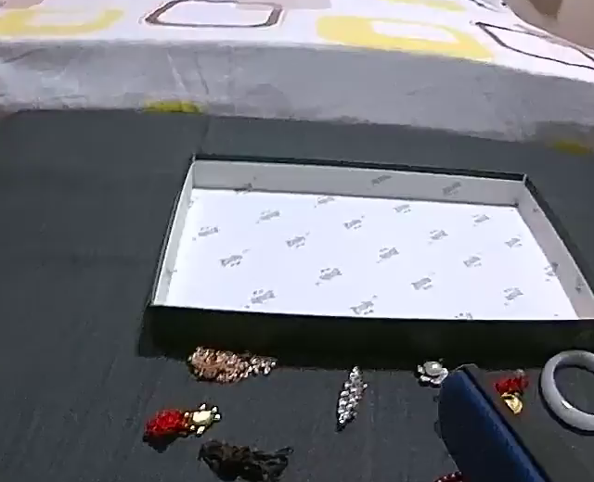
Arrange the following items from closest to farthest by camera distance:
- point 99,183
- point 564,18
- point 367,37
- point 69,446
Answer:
point 69,446, point 99,183, point 367,37, point 564,18

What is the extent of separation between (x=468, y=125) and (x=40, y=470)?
670 millimetres

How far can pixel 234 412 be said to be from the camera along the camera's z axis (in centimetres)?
32.3

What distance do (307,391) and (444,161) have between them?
0.402 m

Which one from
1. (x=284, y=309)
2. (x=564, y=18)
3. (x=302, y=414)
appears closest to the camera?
(x=302, y=414)

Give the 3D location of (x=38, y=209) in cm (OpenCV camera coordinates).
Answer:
(-22.9, -2.8, 47.3)

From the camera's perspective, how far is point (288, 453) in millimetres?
302

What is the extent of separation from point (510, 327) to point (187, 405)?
211mm

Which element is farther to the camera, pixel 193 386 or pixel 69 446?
pixel 193 386

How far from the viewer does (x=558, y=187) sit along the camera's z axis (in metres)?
0.623

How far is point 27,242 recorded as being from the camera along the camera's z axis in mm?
430

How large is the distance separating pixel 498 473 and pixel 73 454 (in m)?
0.258

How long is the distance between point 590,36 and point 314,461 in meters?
2.363

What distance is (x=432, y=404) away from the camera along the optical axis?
1.115 ft

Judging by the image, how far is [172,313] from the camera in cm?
34.2

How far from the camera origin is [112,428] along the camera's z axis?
0.300 m

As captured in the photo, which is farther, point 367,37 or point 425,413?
point 367,37

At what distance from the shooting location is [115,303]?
38.6cm

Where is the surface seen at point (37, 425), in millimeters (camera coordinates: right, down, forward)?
(-145, 109, 292)

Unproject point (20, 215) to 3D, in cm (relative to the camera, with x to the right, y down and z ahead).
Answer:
(-24.1, -2.1, 46.2)

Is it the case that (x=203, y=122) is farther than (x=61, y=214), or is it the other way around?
(x=203, y=122)

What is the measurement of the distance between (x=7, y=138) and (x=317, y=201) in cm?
39.6

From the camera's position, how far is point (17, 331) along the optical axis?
351mm
